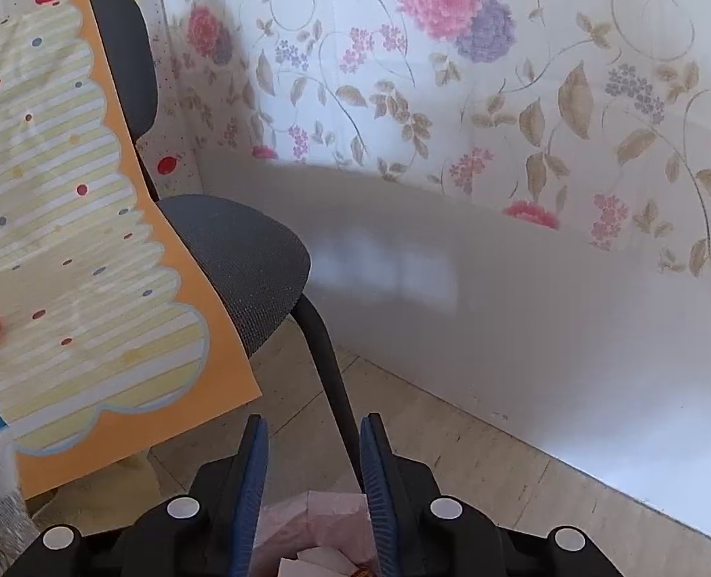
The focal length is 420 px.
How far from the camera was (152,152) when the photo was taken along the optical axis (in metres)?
0.829

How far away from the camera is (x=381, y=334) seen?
81.0 cm

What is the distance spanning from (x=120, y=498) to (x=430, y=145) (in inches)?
23.34

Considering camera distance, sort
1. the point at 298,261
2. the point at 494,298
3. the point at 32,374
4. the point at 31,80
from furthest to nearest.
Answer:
the point at 494,298, the point at 31,80, the point at 298,261, the point at 32,374

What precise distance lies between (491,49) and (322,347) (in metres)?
0.388

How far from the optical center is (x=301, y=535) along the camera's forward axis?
1.179 ft

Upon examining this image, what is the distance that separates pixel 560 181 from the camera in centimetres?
44.8

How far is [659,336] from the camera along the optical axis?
437mm

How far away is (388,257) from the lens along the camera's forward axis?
0.695 metres

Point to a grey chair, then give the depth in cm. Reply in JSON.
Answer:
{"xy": [238, 263], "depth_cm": 33.2}

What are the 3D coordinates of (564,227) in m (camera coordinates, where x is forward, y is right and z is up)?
(0.472, 0.261, 0.080)

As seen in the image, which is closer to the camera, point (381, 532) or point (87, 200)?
point (381, 532)

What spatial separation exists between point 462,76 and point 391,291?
39.1 centimetres

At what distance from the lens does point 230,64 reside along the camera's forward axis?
2.235 ft

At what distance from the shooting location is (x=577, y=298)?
50.4 centimetres

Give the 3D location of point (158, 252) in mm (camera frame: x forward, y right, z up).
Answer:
(368, -187, 37)

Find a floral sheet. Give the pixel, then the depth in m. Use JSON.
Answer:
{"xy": [510, 32], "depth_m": 0.389}

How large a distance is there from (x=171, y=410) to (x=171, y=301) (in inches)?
3.55

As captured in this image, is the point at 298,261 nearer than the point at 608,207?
Yes
